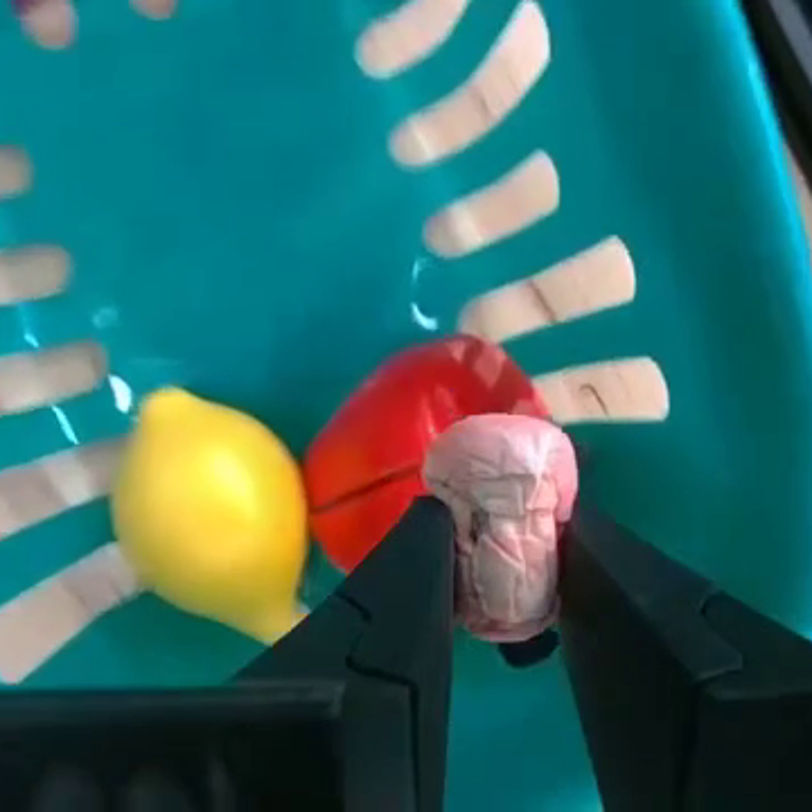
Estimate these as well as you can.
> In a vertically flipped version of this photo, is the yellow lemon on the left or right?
left
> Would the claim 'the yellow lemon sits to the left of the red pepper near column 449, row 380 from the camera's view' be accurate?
yes
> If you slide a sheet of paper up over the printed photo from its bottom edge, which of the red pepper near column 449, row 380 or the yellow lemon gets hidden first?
the yellow lemon
